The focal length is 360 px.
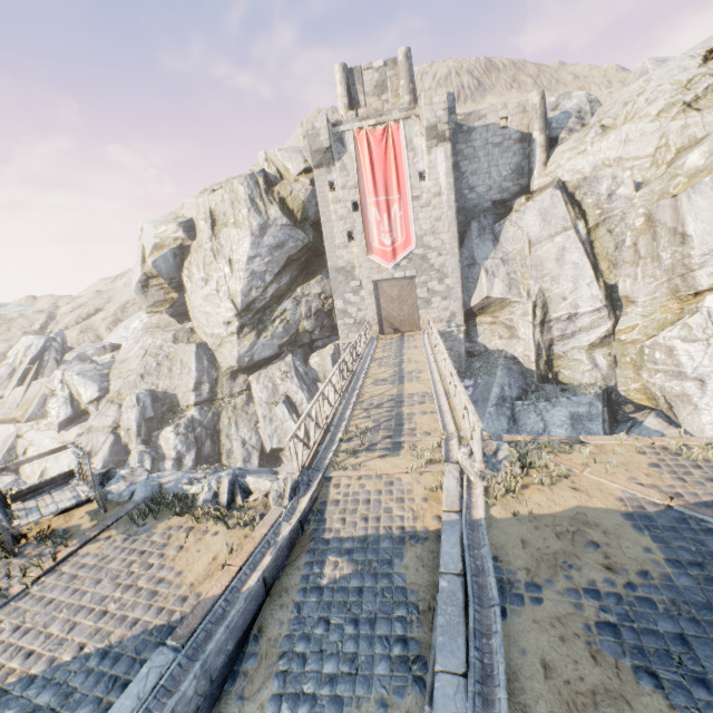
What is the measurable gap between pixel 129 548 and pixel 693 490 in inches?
436

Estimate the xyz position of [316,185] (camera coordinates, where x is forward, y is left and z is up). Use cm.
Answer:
(2422, 269, 1162)

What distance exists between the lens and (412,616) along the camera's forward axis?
18.4ft

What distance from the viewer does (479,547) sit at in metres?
6.05

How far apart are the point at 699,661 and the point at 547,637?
155 centimetres

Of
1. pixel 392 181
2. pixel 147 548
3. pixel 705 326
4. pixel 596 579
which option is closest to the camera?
pixel 596 579

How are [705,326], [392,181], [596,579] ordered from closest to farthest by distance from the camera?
[596,579]
[705,326]
[392,181]

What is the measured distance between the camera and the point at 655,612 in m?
4.66

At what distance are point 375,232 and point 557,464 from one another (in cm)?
1980

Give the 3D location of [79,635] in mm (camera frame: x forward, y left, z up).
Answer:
(5520, 4286, -4321)

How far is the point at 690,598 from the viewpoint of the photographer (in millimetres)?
4758

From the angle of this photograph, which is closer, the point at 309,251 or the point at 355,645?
the point at 355,645

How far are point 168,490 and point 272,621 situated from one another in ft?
16.3

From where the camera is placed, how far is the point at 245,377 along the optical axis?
28578 mm

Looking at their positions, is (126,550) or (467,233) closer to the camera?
(126,550)

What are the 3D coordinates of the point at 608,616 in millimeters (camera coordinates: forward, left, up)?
(4684, -3315, -3418)

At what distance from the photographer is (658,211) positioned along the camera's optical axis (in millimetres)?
18875

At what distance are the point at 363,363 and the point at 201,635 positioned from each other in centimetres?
1429

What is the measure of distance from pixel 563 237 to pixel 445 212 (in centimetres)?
746

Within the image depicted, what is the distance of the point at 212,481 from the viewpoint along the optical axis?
28.7ft

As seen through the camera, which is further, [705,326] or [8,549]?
[705,326]

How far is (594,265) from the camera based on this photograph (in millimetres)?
21234

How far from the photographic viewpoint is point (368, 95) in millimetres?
27141
